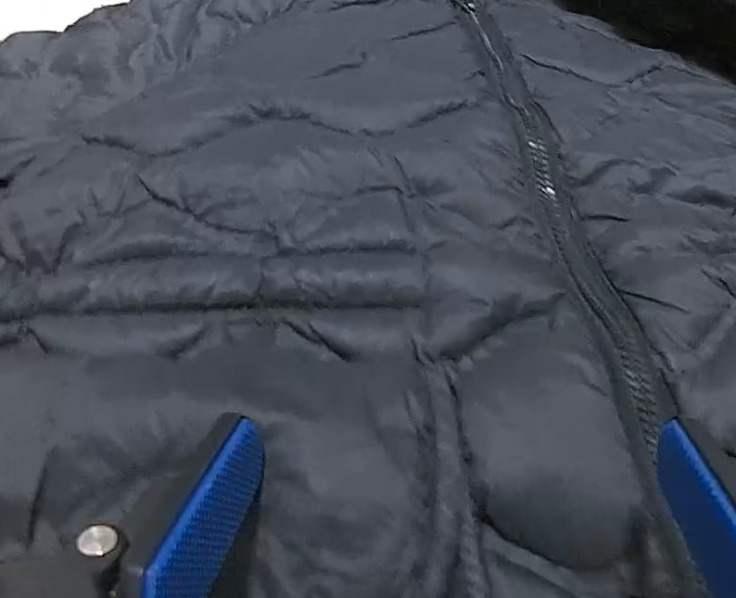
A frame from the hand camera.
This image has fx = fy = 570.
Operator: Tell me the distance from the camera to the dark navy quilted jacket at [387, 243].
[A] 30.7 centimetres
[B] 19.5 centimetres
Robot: B
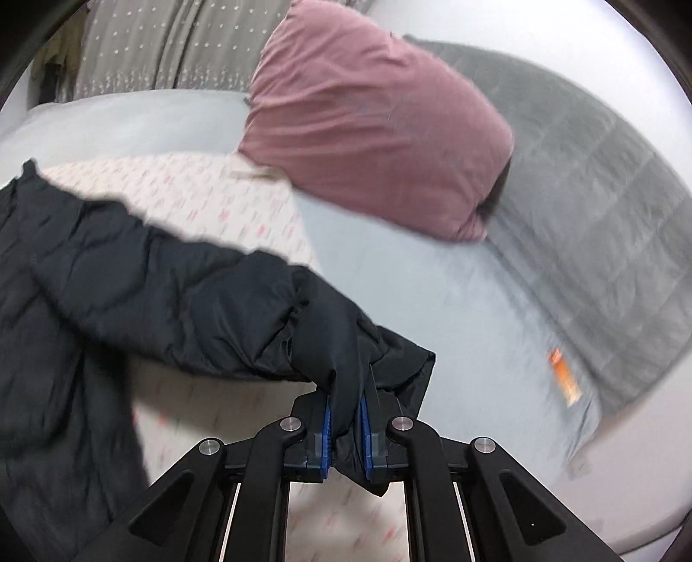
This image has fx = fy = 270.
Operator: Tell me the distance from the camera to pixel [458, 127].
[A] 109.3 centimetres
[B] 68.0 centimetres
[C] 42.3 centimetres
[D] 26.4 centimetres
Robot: C
